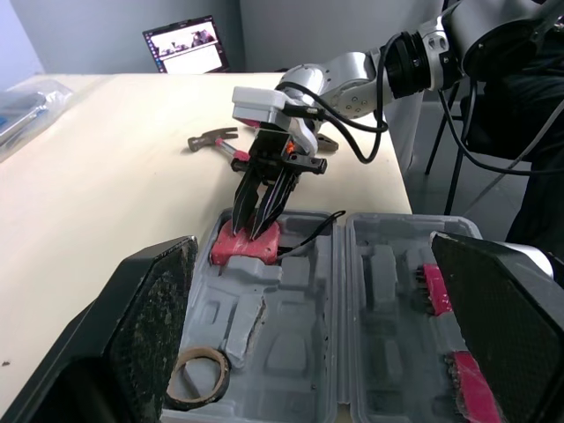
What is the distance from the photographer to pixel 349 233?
0.317 m

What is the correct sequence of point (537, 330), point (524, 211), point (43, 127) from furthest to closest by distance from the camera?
point (524, 211) → point (43, 127) → point (537, 330)

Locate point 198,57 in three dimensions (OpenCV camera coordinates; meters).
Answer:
(-0.285, -0.512, 1.121)

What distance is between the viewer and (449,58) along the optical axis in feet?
1.005

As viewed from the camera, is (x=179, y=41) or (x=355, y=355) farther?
(x=179, y=41)

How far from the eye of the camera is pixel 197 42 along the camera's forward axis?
1105 millimetres

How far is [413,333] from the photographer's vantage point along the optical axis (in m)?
0.240

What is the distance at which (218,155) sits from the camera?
466mm

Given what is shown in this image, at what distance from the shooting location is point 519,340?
6.5 cm

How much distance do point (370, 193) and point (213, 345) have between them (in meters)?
0.229

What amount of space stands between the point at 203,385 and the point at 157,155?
0.343 metres

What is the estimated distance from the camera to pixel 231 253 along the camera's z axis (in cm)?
30.2

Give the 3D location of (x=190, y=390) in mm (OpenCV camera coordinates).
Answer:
(-60, 111, 218)

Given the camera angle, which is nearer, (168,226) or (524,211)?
(168,226)

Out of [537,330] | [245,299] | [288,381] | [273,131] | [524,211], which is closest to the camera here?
[537,330]

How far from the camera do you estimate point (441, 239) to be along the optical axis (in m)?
0.099

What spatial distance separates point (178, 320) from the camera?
3.34 inches

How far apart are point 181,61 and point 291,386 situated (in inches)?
43.26

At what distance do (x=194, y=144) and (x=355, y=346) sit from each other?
352 mm

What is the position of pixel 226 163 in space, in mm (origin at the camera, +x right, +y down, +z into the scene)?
(-77, -66, 448)

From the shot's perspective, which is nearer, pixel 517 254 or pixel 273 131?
pixel 517 254

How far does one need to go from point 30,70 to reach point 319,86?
84.5cm

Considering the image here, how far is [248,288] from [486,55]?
0.899 feet
